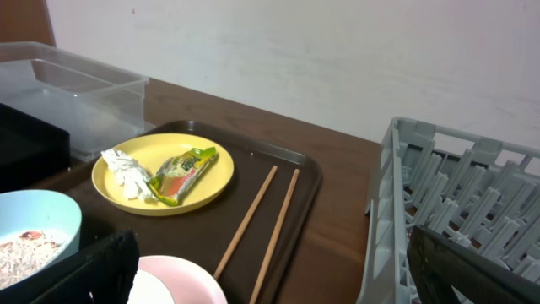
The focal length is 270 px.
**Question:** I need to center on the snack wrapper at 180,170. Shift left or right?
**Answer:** Left

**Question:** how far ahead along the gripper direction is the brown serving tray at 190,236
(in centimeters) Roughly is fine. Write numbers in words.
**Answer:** Seventeen centimetres

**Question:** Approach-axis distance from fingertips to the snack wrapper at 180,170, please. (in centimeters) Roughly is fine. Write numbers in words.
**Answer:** Twenty-seven centimetres

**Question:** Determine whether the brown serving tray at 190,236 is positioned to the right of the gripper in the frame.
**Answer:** Nope

